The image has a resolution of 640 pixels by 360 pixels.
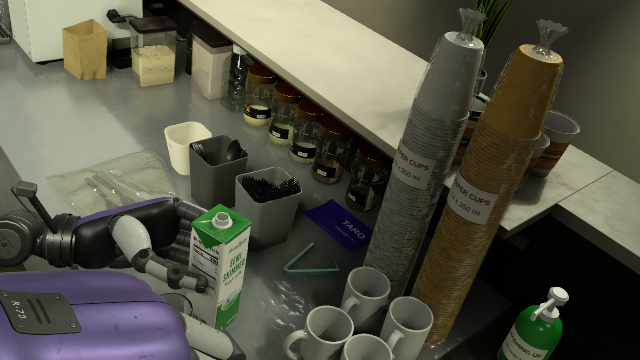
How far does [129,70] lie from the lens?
1.721 meters

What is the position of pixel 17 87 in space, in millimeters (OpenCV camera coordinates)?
(-814, -249, 1537)

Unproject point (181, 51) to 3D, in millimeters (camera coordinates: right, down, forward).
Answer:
(-458, -425, 1886)

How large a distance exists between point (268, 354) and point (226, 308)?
11.5 cm

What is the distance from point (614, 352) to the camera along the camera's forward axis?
1.052m

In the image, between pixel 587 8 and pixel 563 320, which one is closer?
pixel 563 320

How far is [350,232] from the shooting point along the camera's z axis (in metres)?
1.267

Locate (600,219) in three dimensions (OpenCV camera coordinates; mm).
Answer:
(510, 72, 1039)

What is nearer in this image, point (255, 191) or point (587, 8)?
point (255, 191)

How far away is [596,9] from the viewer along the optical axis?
7.080ft

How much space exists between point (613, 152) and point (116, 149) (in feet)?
6.126

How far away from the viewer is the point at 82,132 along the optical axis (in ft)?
4.668

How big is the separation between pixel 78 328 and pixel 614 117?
230.9cm

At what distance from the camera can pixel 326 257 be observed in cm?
121.3

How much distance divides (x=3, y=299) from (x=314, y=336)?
26.15 inches

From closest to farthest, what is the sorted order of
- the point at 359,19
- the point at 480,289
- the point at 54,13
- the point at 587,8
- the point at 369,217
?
1. the point at 480,289
2. the point at 369,217
3. the point at 54,13
4. the point at 587,8
5. the point at 359,19

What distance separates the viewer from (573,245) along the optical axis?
1.056 m

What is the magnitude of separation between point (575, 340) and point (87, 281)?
101.3cm

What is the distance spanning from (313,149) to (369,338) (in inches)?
24.20

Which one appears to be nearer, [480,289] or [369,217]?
[480,289]

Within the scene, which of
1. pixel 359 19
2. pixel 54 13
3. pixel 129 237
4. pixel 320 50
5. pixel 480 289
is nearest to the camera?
pixel 129 237

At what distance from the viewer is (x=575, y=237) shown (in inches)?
41.29

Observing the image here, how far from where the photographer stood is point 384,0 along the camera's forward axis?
9.630 ft
